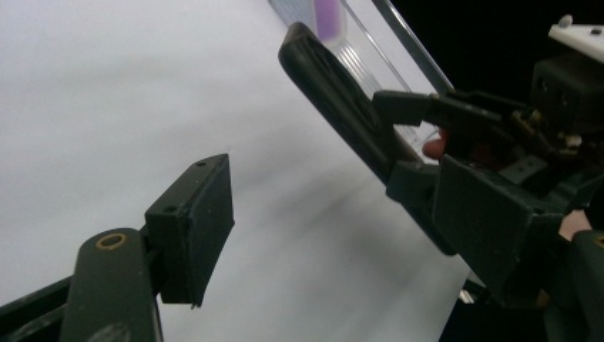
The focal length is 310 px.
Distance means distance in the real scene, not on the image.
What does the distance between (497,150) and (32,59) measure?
30.3 centimetres

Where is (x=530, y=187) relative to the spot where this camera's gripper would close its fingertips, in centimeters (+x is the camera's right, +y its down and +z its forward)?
(10.7, 0.6, 4.6)

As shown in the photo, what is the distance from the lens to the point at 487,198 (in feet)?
0.261

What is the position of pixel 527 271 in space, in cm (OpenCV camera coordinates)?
(5.2, 2.3, 7.1)

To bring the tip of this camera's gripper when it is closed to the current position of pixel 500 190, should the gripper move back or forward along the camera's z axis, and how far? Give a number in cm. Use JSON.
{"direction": "back", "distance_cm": 3.6}

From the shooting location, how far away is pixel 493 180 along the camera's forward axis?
0.081 m

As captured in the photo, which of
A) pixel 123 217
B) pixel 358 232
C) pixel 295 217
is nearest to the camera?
pixel 123 217

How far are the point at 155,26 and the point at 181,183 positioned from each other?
23.7 cm

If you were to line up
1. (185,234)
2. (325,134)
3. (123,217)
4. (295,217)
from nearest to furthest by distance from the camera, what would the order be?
(185,234) < (123,217) < (295,217) < (325,134)

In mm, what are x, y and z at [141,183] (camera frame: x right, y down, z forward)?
(-105, 8, 202)

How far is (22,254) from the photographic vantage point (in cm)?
15.6

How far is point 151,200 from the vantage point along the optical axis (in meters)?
0.201

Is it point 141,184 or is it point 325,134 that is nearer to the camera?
point 141,184

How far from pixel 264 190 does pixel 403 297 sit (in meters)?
0.165

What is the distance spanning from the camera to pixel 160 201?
7.2 centimetres

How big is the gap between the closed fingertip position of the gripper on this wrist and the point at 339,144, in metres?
0.217

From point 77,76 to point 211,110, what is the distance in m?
0.092

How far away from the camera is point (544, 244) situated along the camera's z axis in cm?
6.9

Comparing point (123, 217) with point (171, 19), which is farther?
point (171, 19)

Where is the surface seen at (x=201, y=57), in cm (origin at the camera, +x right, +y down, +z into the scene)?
(-8.9, -10.1, 27.3)

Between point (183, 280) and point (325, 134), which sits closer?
point (183, 280)

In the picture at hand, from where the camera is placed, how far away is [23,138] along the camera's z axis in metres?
0.177

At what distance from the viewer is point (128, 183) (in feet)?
0.649

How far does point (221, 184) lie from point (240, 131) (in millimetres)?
179

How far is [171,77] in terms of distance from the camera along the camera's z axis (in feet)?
0.813

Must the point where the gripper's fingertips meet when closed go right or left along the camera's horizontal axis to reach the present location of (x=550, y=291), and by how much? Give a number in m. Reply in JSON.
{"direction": "right", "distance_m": 0.045}

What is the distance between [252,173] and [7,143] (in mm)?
149
